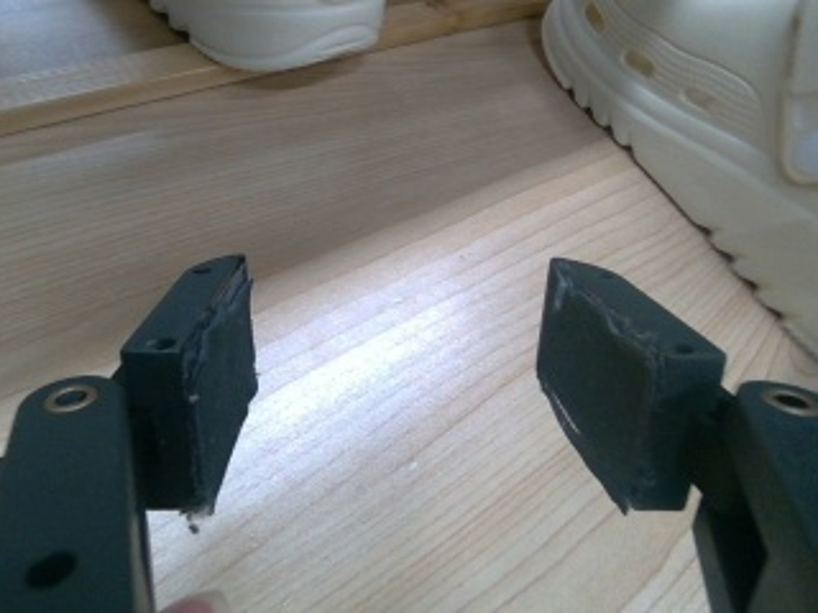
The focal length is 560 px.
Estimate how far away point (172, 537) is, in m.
0.14
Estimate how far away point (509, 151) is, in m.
0.26
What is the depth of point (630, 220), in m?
0.25
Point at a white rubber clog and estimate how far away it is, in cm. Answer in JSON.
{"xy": [259, 34], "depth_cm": 21.4}
